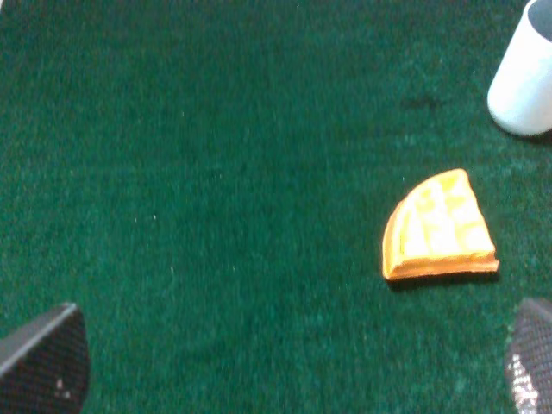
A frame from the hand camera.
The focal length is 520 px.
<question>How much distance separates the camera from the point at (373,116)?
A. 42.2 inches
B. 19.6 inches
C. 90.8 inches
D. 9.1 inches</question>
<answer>B</answer>
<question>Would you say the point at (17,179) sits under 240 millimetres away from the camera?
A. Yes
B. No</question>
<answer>B</answer>
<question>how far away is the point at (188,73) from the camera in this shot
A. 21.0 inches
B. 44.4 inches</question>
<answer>A</answer>
